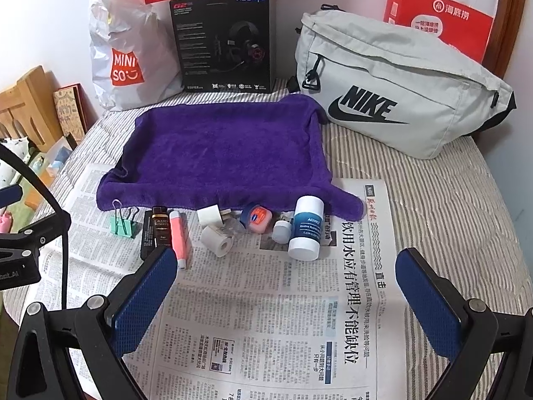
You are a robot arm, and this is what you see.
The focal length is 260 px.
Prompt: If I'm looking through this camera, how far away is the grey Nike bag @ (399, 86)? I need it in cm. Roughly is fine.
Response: 37

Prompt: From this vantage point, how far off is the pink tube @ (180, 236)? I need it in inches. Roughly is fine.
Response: 12

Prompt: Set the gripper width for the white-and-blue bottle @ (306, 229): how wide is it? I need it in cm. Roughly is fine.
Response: 4

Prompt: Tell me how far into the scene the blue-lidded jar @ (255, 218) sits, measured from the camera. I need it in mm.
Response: 318

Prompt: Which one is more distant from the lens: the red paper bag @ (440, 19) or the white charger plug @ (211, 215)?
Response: red paper bag

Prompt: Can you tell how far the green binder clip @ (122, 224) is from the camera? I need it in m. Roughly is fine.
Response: 0.30

